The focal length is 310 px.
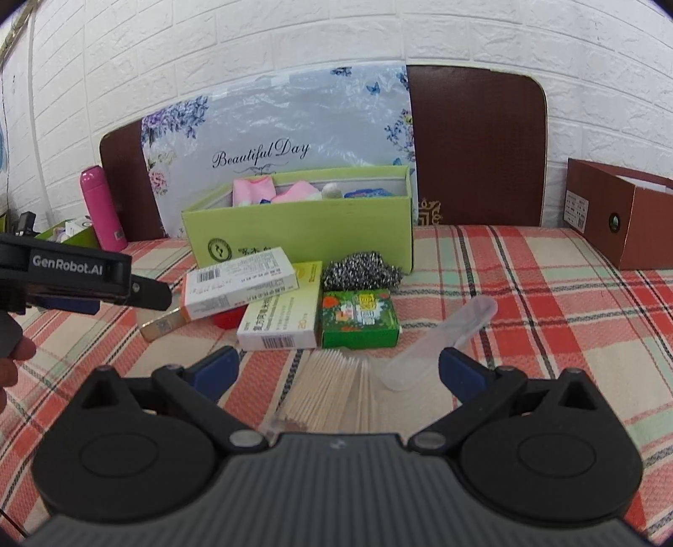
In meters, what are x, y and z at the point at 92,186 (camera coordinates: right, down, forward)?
(-0.504, -0.178, 0.482)

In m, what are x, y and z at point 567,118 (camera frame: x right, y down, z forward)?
(0.374, -0.249, 0.358)

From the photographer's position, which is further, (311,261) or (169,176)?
(169,176)

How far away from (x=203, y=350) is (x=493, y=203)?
0.439m

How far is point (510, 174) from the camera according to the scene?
0.405 m

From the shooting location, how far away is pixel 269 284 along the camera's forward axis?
0.287 m

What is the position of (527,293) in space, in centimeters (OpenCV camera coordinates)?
(19.8, 2.2, 28.3)

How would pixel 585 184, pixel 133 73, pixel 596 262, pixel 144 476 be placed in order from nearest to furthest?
pixel 144 476, pixel 596 262, pixel 585 184, pixel 133 73

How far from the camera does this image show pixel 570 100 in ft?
1.118

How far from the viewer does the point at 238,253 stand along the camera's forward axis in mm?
369

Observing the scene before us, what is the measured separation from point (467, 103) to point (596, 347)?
355 mm

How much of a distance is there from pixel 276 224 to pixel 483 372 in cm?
28.3

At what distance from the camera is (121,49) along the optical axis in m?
0.410

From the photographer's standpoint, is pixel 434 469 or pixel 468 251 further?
pixel 468 251

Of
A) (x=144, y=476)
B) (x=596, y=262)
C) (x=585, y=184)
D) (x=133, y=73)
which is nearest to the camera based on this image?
(x=144, y=476)

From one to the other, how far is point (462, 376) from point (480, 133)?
405mm

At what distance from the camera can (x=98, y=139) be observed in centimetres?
52.0

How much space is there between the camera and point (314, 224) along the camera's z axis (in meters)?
0.329

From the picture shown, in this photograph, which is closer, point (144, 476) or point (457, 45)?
point (144, 476)

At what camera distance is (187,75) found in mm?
435

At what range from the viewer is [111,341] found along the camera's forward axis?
0.937 ft

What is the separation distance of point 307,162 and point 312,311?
0.278 metres

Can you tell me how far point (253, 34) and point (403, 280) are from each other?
1.478 ft
